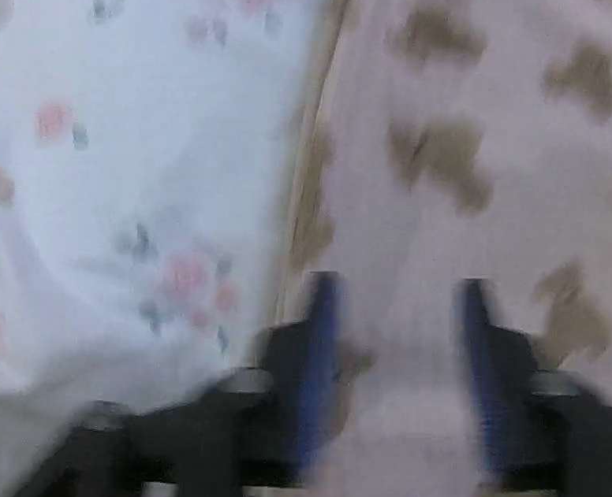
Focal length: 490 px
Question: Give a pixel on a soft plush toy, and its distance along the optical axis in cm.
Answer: I don't see the soft plush toy anywhere in the frame.

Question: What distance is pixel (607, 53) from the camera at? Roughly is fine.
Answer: 19 centimeters

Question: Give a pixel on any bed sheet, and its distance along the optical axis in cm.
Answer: (140, 42), 20 centimeters

